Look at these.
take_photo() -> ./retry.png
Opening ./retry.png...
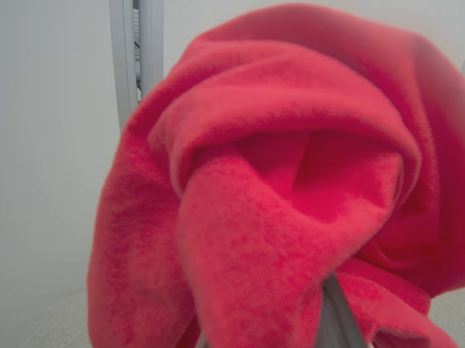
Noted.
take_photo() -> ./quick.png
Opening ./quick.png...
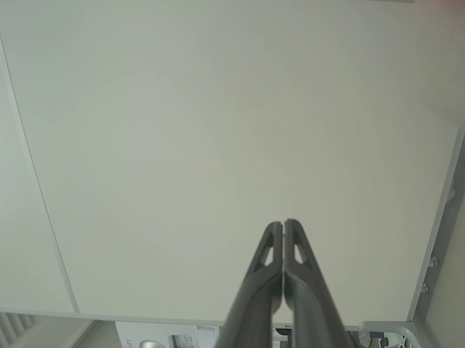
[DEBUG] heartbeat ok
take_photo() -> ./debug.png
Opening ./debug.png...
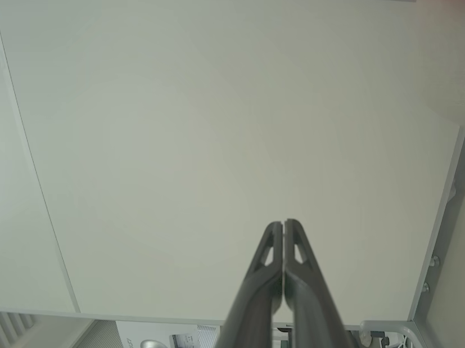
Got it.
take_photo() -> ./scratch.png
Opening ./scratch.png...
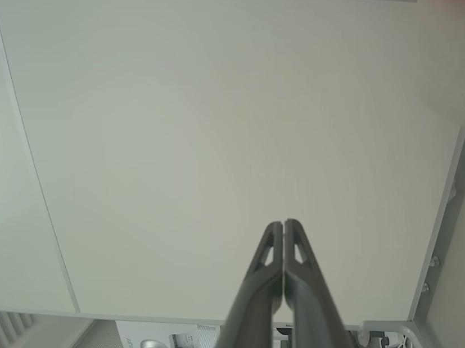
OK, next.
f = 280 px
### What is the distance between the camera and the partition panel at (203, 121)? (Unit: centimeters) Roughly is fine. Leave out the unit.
71

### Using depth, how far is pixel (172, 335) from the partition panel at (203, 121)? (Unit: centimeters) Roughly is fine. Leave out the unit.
93

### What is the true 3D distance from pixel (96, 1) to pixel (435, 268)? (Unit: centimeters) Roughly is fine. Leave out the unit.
116

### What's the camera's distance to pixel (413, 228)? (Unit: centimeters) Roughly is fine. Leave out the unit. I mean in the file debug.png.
70

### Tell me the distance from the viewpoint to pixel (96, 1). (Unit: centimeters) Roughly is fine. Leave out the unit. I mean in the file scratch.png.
66

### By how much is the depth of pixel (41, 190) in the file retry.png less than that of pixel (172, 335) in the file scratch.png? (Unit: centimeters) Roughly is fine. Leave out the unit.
68

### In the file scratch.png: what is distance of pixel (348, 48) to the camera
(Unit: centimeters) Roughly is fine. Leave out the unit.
60

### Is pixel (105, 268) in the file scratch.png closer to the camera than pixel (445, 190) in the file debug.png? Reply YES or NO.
NO

